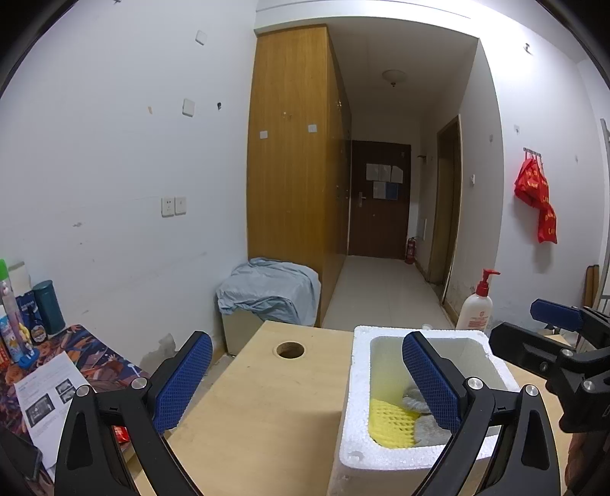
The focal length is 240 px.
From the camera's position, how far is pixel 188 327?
46.02 inches

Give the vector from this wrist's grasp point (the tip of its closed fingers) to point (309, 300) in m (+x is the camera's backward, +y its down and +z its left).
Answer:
(-1.439, 0.200, -0.019)

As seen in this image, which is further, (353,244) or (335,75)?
(353,244)

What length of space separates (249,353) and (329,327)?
1550mm

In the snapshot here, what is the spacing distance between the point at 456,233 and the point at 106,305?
2726 millimetres

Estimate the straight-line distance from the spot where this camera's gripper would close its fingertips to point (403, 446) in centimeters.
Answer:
19.9

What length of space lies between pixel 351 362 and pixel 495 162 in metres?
1.858

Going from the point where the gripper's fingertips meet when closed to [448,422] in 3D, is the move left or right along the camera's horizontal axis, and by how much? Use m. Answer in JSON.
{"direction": "right", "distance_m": 0.051}

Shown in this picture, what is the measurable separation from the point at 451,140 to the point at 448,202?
787 millimetres

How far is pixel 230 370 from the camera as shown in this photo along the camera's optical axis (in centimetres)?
40.8

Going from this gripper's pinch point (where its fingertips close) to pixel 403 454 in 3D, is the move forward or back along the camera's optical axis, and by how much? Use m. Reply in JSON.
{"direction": "back", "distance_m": 0.023}

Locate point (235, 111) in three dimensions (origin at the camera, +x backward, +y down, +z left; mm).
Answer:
(-1322, -1065, 490)

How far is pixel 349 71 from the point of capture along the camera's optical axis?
199.8 centimetres

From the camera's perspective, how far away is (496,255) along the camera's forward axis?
1254 millimetres

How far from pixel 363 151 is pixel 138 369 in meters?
4.189

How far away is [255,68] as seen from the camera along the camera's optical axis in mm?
1369

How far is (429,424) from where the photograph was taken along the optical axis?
7.93 inches

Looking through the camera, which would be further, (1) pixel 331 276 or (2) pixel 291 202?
(1) pixel 331 276

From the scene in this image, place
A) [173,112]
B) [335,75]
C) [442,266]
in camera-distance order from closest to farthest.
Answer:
[173,112] → [335,75] → [442,266]

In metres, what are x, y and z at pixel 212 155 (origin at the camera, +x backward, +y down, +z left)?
(-1.209, -0.653, 0.559)

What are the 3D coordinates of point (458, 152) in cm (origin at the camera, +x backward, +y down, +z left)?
(-184.4, -117.5, -157.3)

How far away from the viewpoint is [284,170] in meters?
1.577

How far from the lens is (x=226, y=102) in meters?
1.197

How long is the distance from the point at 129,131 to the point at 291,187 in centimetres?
115.1

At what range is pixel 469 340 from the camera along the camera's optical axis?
0.227m

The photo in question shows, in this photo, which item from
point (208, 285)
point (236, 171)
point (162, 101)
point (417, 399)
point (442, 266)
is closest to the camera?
point (417, 399)
